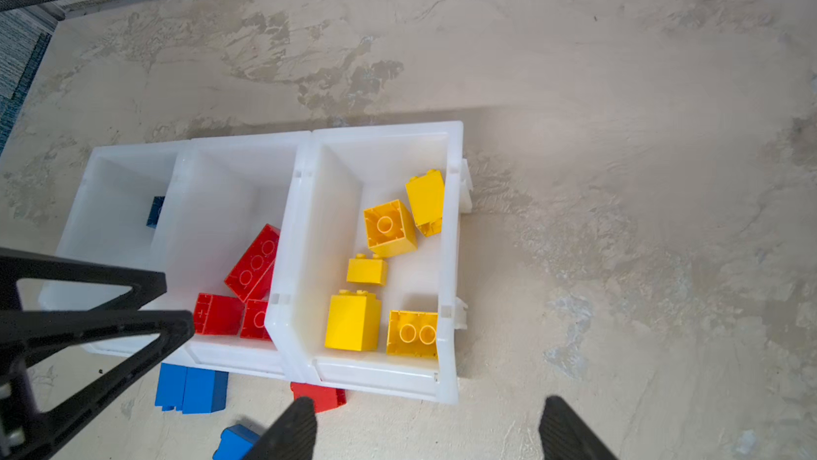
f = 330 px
Vertical direction of the small blue brick at <238, 439> from the yellow brick at <353, 307> in the frame: down
Best lateral move for the gripper to clear the small blue brick at <238, 439>: right.
Relative to the yellow brick at <353, 307>, the gripper is on the right.
